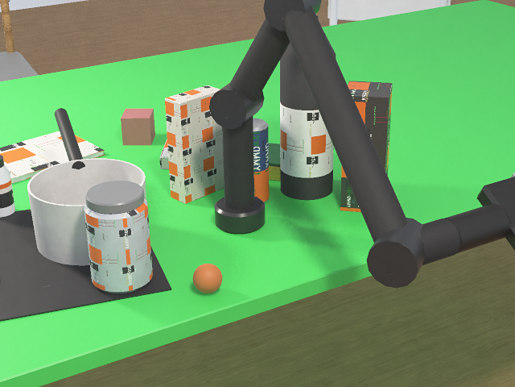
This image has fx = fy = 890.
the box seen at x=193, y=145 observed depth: 1.4 m
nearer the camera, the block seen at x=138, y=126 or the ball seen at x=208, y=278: the ball
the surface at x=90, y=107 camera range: 1.9 m
